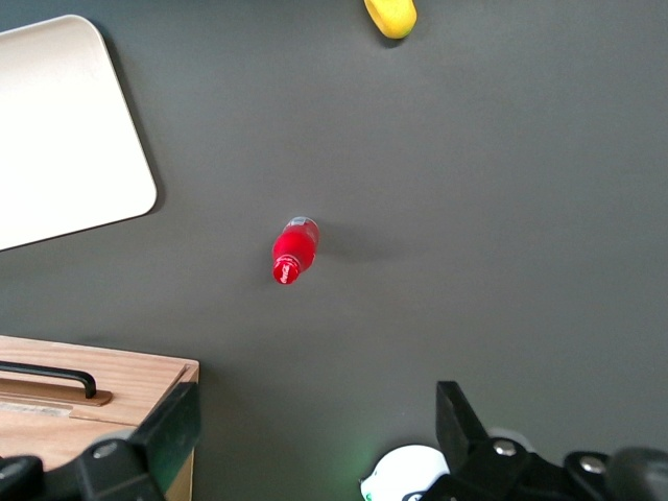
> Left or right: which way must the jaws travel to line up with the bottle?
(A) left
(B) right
A
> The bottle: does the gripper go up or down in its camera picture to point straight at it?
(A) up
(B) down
A
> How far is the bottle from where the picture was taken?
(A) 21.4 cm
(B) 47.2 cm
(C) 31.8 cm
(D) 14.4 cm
B
